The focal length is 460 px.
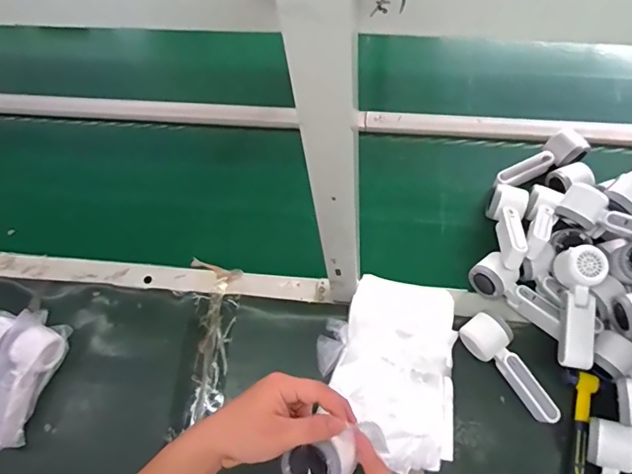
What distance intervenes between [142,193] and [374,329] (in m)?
0.529

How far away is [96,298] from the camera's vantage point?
0.770 m

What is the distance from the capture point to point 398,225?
0.781 metres

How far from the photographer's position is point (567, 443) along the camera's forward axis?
0.614 meters

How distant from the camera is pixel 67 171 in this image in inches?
36.43

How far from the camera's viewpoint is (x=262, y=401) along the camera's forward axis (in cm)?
40.6

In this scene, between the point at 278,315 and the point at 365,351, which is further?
the point at 278,315

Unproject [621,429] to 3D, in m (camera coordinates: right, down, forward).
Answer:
(0.392, 0.247, 0.574)

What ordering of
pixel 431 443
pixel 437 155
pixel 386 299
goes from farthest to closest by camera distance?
1. pixel 437 155
2. pixel 386 299
3. pixel 431 443

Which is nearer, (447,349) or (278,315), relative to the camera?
(447,349)

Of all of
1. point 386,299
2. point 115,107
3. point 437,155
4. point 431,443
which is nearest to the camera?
point 431,443

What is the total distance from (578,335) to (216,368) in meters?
0.526

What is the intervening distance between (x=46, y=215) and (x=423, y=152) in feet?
2.466

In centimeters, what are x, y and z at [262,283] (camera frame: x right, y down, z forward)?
(-8.7, 7.6, 76.0)

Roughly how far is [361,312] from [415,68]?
62.9 centimetres

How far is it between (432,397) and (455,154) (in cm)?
44.1

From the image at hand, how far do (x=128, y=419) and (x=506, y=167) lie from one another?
735 millimetres

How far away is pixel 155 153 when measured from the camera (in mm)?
910

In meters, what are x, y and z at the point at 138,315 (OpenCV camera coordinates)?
(-0.281, 0.124, 0.745)

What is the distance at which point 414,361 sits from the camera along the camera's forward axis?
2.063 feet

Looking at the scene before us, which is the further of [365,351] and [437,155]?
[437,155]

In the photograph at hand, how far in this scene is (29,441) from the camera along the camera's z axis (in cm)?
70.1

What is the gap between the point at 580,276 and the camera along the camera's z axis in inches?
24.80
